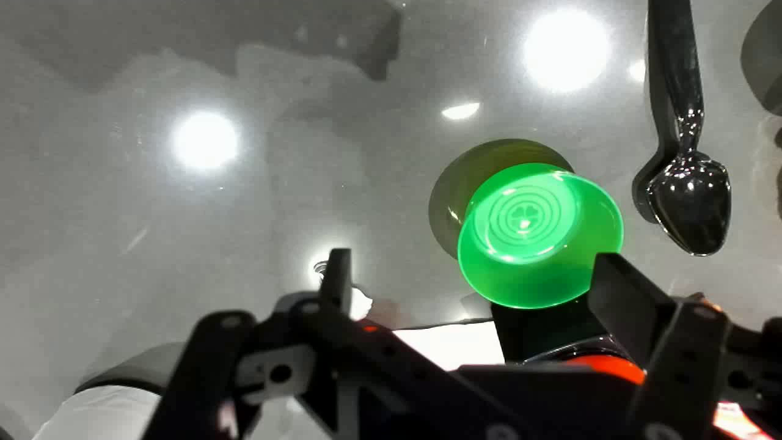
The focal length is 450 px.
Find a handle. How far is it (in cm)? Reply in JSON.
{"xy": [677, 32], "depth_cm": 28.9}
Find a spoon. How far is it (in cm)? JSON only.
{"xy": [688, 191], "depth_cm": 32.4}
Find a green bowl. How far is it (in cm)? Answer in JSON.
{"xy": [544, 217], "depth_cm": 36.4}
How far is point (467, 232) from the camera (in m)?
0.349
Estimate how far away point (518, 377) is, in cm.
9.3
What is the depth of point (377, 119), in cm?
33.1
